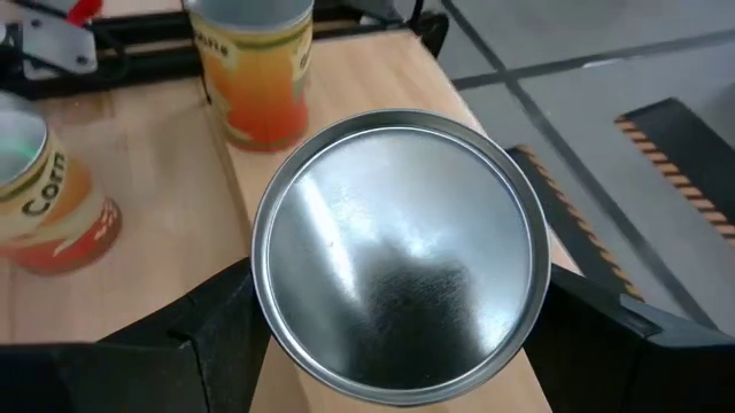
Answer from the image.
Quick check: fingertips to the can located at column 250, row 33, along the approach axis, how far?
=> 10.5 cm
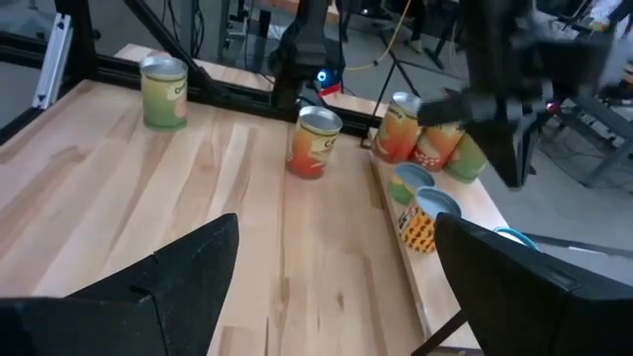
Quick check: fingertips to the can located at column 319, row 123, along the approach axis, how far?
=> 38.2 cm
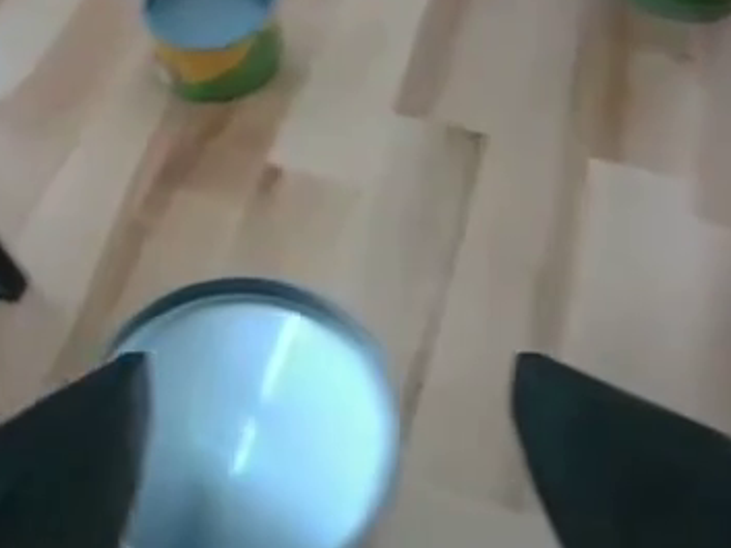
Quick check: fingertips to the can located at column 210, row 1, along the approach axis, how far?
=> 23.3 cm
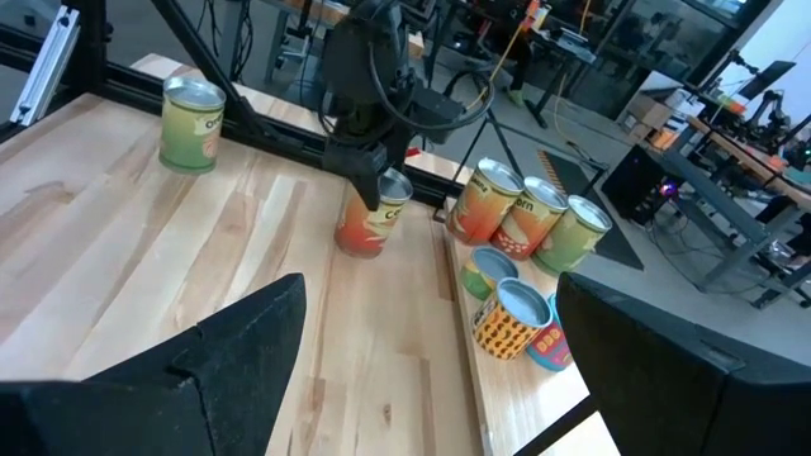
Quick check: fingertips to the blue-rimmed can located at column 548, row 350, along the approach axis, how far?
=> 26.4 cm
